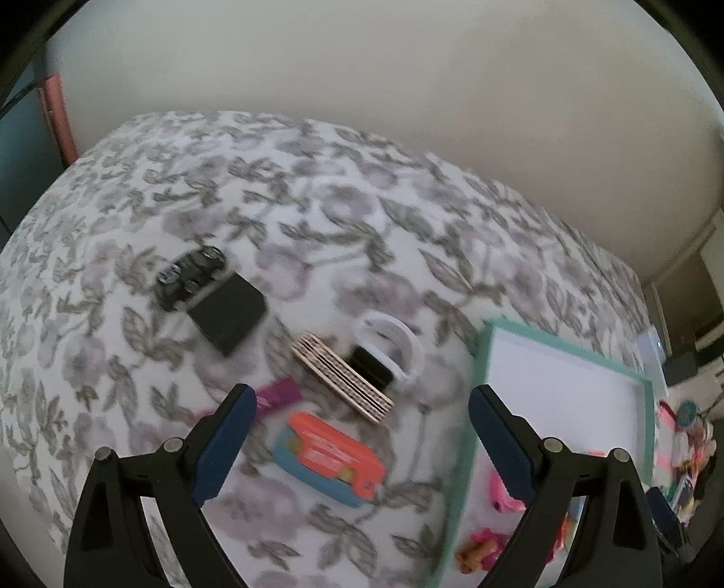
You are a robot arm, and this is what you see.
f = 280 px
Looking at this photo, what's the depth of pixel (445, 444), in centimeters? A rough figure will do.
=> I'd say 18 centimeters.
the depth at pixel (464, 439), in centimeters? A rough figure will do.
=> Estimated at 18 centimeters.
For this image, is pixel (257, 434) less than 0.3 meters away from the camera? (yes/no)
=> Yes
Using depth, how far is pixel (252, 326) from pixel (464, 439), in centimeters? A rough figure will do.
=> They're about 18 centimeters apart.
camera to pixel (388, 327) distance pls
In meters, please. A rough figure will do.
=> Roughly 0.21 meters.
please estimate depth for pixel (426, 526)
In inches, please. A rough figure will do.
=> That's 6 inches.
